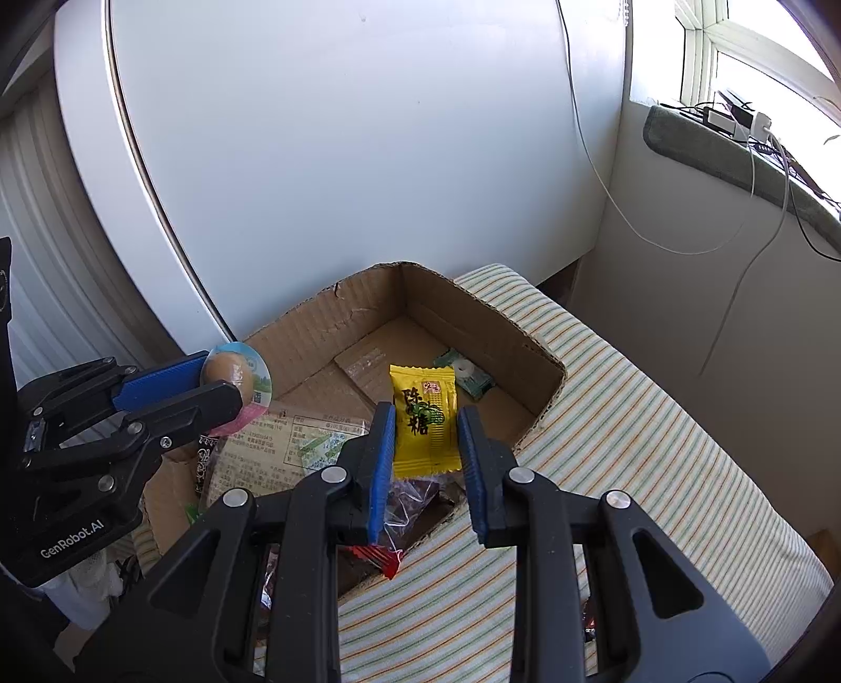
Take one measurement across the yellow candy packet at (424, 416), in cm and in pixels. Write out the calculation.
Actual size ≈ 4.2 cm
Opposite edges: (423, 368), (427, 475)
Size in the image = √((427 - 423)² + (475 - 368)²) = 107 px
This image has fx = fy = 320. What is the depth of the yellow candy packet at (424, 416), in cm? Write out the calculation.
Depth = focal length × actual size / size in the image = 320 × 4.2 / 107 = 12.6 cm
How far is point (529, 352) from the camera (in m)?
0.19
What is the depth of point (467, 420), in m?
0.11
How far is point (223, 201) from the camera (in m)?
0.17
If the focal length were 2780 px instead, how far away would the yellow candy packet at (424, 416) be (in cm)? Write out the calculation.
Depth = focal length × actual size / size in the image = 2780 × 4.2 / 107 = 109.1 cm
